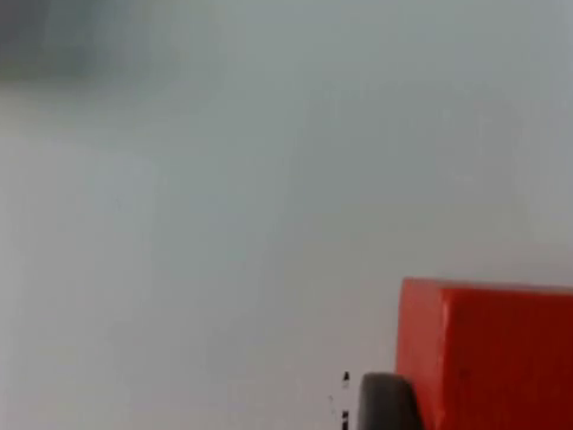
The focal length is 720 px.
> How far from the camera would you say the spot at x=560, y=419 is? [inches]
4 inches
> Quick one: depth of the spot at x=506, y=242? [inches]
6 inches
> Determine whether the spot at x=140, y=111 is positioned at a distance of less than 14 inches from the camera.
Yes
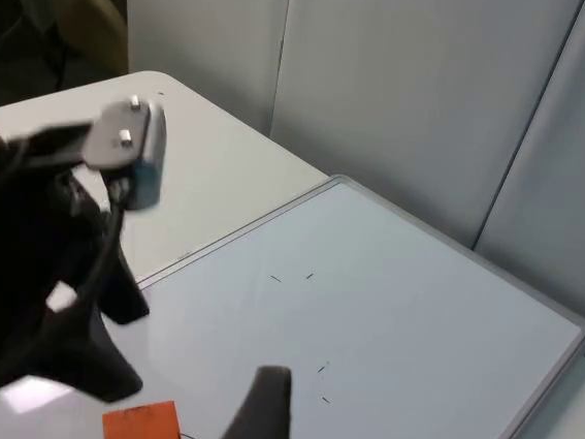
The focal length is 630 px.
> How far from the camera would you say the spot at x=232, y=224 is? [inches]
32 inches
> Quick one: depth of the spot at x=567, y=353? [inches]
28 inches
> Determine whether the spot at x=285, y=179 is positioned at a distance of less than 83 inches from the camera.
Yes
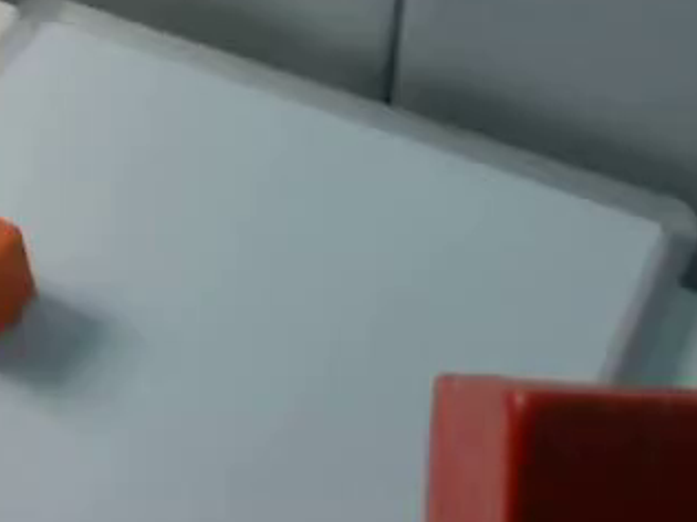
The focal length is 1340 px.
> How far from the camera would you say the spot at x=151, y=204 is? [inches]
27 inches
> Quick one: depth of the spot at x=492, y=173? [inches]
28 inches
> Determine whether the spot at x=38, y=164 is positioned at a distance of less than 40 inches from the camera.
Yes
